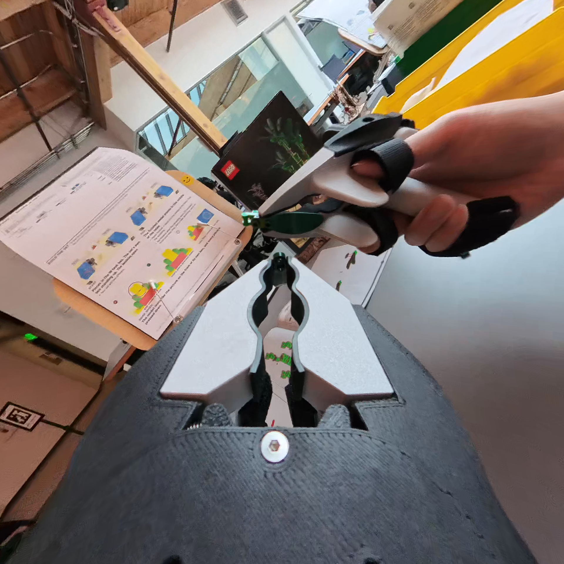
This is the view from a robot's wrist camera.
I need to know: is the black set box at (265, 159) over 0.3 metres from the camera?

yep

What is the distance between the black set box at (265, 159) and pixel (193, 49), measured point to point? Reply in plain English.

About 5.64 metres apart.

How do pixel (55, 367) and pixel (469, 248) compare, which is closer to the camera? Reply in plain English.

Pixel (469, 248) is nearer.

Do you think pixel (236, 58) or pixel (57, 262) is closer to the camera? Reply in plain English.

The closer one is pixel (57, 262).

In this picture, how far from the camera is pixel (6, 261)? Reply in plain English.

About 3.25 metres from the camera.

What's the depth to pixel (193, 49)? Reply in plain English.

Around 4.22 metres.

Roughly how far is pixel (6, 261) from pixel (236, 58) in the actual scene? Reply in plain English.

It's about 5.32 metres.

